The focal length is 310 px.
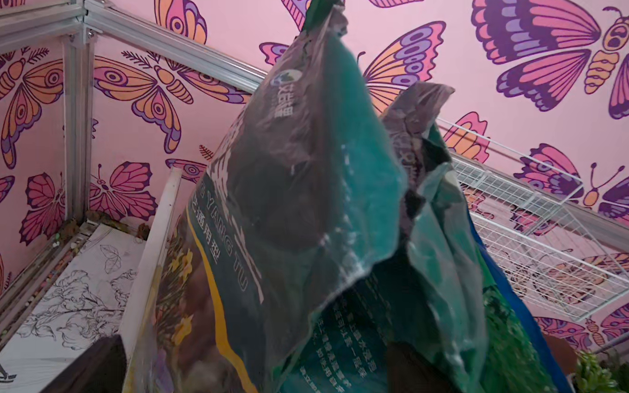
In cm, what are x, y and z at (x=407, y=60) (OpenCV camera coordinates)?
(12.4, -17.9, 45.7)

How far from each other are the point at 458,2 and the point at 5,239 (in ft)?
2.417

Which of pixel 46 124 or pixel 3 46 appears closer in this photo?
pixel 3 46

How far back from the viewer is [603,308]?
77.0 cm

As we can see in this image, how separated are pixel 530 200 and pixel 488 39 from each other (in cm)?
24.5

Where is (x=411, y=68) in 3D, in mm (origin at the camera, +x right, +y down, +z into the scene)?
(131, -170, 462)

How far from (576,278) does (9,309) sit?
41.13 inches

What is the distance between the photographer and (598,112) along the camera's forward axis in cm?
52.2

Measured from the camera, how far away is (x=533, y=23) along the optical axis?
1.473ft

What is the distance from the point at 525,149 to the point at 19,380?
2.656ft

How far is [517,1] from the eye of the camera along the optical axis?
433 mm

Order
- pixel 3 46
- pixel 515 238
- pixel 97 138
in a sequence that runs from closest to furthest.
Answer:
pixel 3 46
pixel 97 138
pixel 515 238

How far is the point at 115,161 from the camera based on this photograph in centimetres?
52.4

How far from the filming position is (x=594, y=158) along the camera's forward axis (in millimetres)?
565

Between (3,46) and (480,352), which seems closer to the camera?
(480,352)

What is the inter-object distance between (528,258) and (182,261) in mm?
697

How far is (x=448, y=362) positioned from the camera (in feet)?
0.272

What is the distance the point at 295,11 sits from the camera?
41.2 cm

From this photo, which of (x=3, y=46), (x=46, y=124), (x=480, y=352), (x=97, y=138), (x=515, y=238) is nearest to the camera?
(x=480, y=352)

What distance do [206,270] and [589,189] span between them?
661 millimetres

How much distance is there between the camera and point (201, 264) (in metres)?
0.176

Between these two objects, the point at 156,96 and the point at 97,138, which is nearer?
the point at 156,96

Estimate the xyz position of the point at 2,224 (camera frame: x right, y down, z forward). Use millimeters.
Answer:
(-482, 42, 396)
